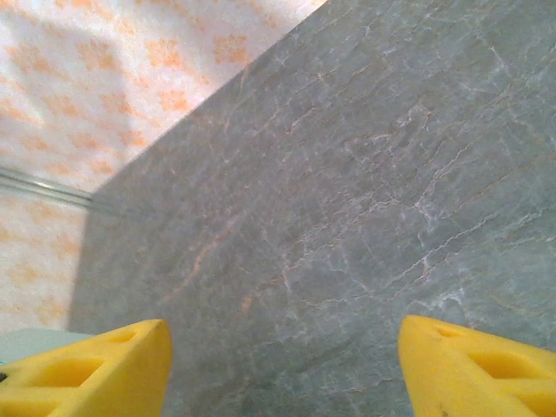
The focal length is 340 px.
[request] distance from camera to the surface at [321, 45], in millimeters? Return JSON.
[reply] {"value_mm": 401}
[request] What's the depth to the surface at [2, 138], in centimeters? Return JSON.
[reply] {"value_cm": 62.5}
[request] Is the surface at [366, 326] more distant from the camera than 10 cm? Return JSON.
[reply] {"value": true}
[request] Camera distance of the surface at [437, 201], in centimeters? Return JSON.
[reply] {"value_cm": 25.9}
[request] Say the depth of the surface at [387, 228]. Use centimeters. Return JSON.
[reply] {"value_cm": 28.0}
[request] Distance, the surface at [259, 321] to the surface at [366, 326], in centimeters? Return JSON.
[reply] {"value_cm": 12.1}
